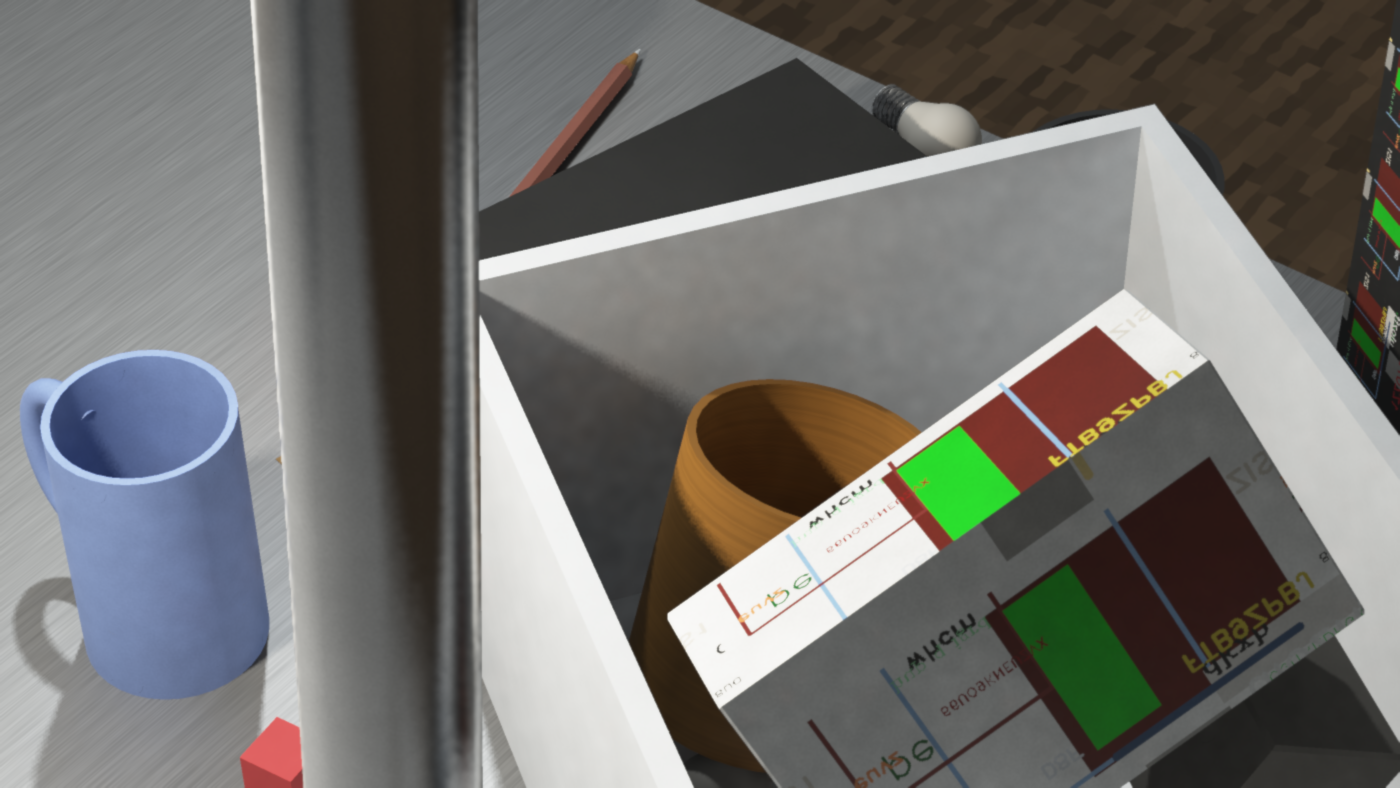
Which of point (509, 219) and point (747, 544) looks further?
point (509, 219)

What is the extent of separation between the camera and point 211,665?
1.128m

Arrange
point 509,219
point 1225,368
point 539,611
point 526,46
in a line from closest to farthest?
point 539,611
point 1225,368
point 509,219
point 526,46

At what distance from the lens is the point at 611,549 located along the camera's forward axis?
114.4 cm

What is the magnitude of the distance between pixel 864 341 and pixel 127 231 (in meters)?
0.362

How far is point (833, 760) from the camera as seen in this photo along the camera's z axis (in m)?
0.858

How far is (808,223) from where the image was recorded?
3.516 ft

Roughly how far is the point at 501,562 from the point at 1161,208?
0.848 feet

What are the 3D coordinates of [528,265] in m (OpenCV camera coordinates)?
(-0.056, -0.042, 1.044)

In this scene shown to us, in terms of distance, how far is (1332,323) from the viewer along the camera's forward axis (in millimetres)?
1274

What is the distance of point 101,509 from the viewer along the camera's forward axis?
42.15 inches

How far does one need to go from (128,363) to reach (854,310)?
25.3 centimetres

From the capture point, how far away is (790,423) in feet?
3.577

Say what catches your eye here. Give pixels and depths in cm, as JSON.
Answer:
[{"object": "mug", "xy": [157, 533], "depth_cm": 107.7}, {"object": "pencil", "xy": [580, 123], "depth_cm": 135.8}]

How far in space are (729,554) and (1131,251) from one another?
20.5cm

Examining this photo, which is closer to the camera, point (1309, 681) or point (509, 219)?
point (1309, 681)

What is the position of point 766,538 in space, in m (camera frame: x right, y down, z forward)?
(0.021, 0.046, 1.015)

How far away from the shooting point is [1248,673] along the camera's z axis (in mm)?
881
